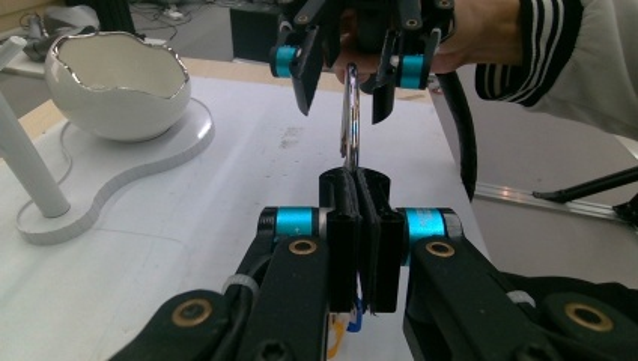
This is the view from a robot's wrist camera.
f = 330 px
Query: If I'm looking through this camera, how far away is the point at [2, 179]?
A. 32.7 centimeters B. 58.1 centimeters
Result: A
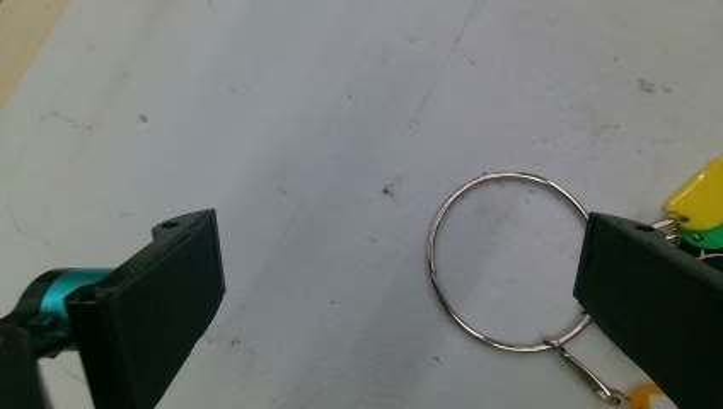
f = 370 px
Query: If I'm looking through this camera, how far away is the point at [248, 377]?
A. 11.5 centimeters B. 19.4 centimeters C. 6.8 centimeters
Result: B
